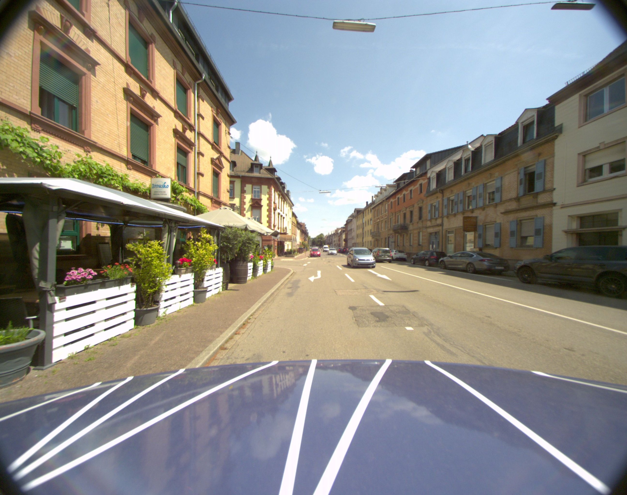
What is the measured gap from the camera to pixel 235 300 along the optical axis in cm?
700

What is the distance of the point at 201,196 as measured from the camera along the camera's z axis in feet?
41.5

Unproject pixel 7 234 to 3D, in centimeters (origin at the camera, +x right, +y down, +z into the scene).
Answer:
(-350, -18, 251)

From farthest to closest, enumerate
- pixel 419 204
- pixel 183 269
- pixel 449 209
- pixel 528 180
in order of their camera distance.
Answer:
1. pixel 419 204
2. pixel 449 209
3. pixel 528 180
4. pixel 183 269

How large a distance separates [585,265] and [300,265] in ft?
57.0

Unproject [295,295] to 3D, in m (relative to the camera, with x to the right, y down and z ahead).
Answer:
(-0.68, 1.63, 7.83)

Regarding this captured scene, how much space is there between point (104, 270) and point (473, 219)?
23.2 meters

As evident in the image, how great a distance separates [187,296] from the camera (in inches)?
219

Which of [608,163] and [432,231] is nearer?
[608,163]

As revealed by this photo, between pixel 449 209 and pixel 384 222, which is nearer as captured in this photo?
pixel 449 209

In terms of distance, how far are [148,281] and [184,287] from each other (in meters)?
1.83

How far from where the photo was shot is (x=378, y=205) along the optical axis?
157 feet

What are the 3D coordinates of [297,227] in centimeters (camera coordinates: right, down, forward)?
(-520, -681, 6613)

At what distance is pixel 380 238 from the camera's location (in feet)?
151

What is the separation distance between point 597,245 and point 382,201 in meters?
33.9

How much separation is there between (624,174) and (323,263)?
63.1 feet

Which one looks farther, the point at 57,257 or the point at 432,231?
the point at 432,231

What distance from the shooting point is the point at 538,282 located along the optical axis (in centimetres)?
926

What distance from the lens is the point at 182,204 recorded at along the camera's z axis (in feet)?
35.4

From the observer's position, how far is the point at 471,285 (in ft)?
32.7

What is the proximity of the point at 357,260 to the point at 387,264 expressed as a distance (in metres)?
6.35

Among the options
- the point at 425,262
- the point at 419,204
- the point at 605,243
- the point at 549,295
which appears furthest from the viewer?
the point at 419,204

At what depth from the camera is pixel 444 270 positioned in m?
16.4
